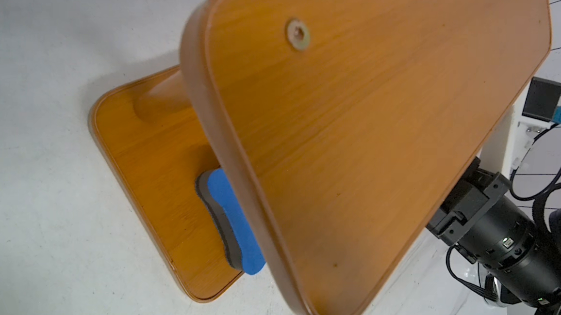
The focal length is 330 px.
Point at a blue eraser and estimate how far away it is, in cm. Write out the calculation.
Pixel: (216, 192)
Endpoints: (207, 171), (252, 274)
Size in the image = sqrt((252 - 207)^2 + (274 - 171)^2) = 112 px
True size ≈ 7.0 cm
Distance from the camera = focal length * true size / size in the image = 330 * 7.0 / 112 = 20.6 cm
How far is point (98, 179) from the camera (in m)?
0.184
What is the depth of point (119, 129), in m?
0.185
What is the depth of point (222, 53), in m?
0.073
